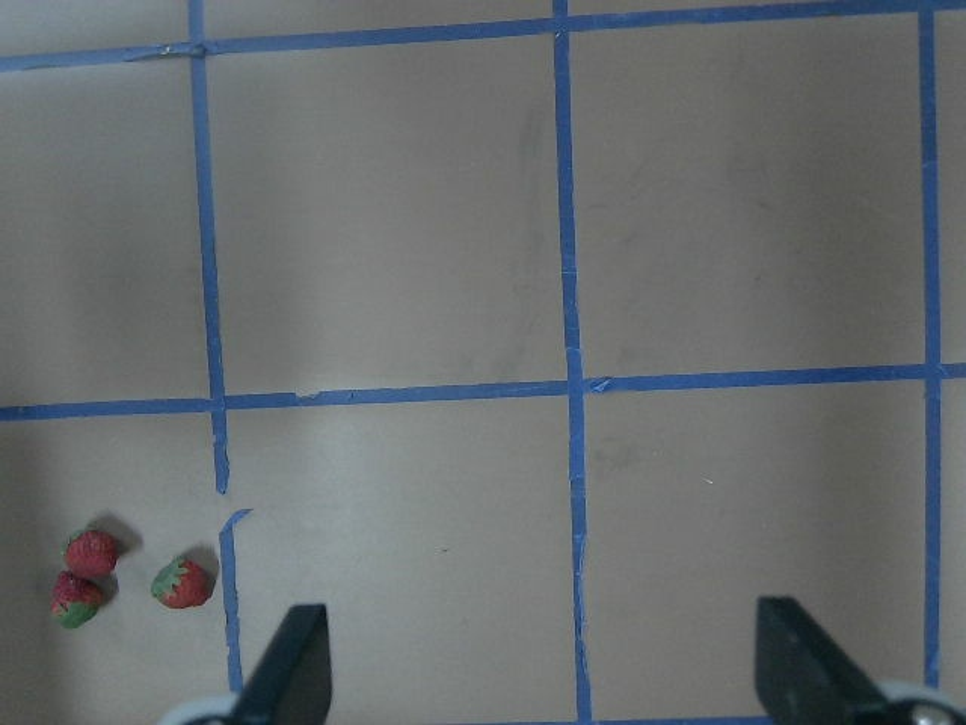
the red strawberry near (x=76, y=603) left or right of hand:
Left.
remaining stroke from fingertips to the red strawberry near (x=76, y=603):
28.9 centimeters.
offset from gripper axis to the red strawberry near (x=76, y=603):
28.8 centimeters to the left / 13.2 centimeters down.
